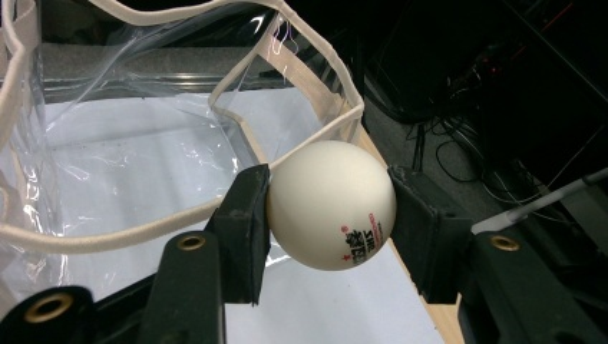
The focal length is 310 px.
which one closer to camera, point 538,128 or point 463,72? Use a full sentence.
Point 538,128 and point 463,72 differ in depth, and the closer of them is point 538,128.
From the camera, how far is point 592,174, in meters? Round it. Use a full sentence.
Looking through the camera, point 592,174 is about 1.2 meters away.
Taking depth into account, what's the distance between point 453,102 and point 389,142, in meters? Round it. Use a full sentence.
Measured in 3D, the distance from point 453,102 to point 389,142 is 0.5 meters.
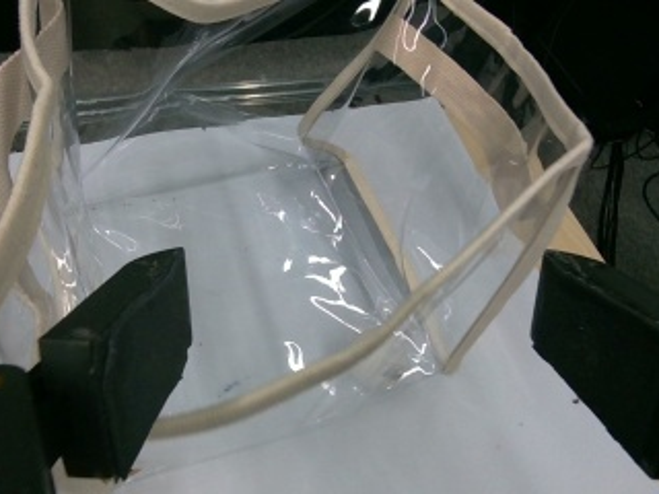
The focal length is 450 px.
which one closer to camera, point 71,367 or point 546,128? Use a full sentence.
Point 71,367 and point 546,128 differ in depth, and the closer of them is point 71,367.
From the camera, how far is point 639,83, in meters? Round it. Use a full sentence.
Looking through the camera, point 639,83 is about 1.3 meters away.
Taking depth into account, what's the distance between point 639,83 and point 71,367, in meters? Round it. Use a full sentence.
Measured in 3D, the distance from point 639,83 to point 71,367 is 1.6 meters.
